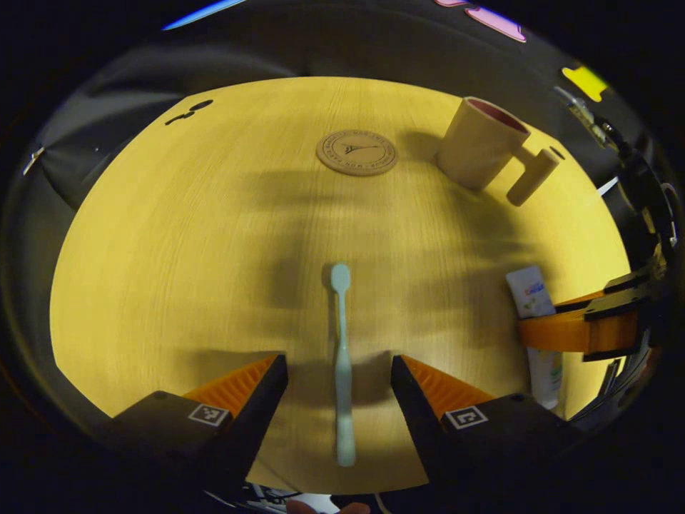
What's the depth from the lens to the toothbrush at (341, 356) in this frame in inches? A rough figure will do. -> 5
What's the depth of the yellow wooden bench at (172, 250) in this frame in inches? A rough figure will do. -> 7
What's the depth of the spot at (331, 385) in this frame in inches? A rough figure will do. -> 5
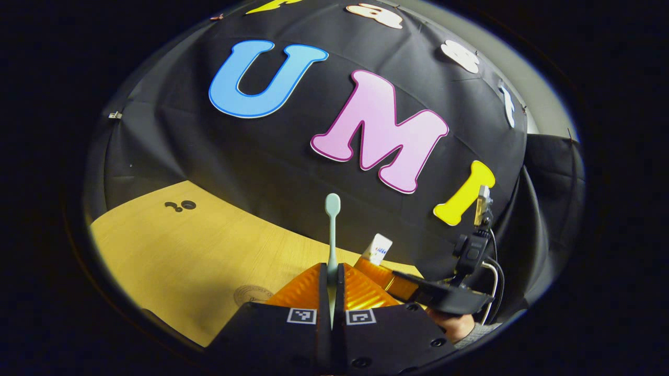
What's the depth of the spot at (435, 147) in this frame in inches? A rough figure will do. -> 17
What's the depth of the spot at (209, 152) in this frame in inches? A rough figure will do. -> 17
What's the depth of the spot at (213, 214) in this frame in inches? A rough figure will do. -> 17
